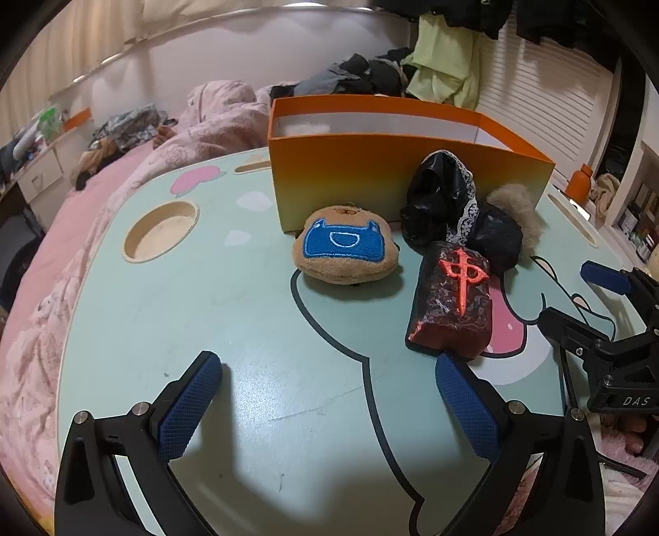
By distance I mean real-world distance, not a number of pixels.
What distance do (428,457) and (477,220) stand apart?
0.122 metres

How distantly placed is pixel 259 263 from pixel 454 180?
0.126 m

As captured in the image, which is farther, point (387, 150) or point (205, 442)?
point (387, 150)

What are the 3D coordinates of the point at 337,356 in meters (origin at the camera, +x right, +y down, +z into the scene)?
(0.004, 0.035, 0.116)

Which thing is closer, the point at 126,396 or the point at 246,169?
the point at 126,396

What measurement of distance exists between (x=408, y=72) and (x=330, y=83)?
0.424 metres

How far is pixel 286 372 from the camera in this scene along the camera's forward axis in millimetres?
110

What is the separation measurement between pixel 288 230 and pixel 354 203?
0.158ft

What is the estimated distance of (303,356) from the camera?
115 millimetres

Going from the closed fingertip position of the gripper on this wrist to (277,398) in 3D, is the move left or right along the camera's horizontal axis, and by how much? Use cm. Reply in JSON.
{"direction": "left", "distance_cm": 2.3}

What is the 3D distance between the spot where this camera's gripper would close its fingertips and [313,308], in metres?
0.022

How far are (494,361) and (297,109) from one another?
0.254m

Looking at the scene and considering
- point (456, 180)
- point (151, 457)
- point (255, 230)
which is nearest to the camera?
point (151, 457)

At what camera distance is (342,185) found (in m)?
0.145

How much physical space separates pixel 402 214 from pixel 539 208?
0.207 metres

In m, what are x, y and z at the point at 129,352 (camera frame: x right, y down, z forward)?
(-0.118, 0.042, 0.111)

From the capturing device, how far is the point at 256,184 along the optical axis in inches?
8.30

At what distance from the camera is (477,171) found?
0.143 meters

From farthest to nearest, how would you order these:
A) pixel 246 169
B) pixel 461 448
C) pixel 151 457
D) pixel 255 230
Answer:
pixel 246 169 → pixel 255 230 → pixel 461 448 → pixel 151 457

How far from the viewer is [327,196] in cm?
15.0

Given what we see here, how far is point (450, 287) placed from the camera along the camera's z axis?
10.6 cm

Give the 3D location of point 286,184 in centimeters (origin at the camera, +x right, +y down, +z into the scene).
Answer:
(-2.5, -5.7, 14.0)

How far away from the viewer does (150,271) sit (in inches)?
5.90

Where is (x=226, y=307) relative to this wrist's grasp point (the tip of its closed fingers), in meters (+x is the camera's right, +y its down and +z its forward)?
(-0.057, -0.020, 0.002)

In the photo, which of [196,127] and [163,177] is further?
[196,127]

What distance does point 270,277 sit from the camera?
145 millimetres

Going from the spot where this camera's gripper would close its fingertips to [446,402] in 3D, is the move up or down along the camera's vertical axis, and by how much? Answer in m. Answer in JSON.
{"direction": "down", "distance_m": 0.021}
